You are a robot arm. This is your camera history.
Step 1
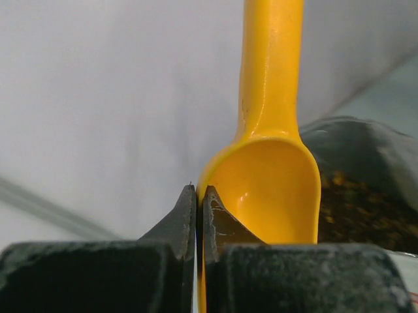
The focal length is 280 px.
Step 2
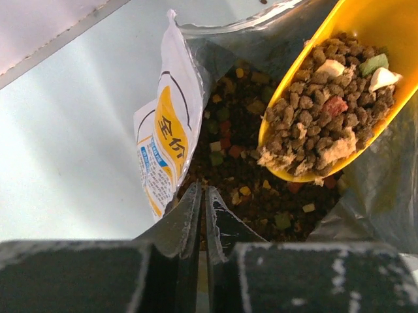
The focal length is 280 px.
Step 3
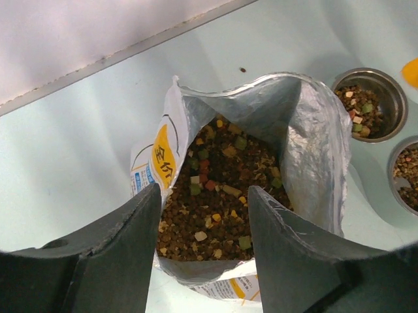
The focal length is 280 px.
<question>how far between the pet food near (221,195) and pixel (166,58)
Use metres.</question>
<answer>Approx. 0.31 meters</answer>
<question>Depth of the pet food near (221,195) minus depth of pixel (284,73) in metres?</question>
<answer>Approx. 0.13 meters</answer>
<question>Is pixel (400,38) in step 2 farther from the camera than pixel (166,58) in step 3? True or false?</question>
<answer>False</answer>
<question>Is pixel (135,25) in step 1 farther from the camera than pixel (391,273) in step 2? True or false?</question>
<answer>True</answer>
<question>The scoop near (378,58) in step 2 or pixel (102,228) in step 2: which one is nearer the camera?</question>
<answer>The scoop near (378,58) in step 2</answer>
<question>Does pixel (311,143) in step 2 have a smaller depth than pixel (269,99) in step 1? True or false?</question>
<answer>False</answer>
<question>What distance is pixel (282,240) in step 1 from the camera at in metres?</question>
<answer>Approx. 0.15 meters</answer>
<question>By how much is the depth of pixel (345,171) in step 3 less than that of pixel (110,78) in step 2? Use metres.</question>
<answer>0.22 meters</answer>
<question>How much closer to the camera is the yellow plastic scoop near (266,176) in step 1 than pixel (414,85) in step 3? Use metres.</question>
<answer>0.29 meters</answer>
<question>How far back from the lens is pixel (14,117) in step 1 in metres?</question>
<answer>Approx. 0.45 meters</answer>
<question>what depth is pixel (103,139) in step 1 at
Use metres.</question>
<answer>Approx. 0.53 meters</answer>
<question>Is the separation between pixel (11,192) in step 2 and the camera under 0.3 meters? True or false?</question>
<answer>False</answer>
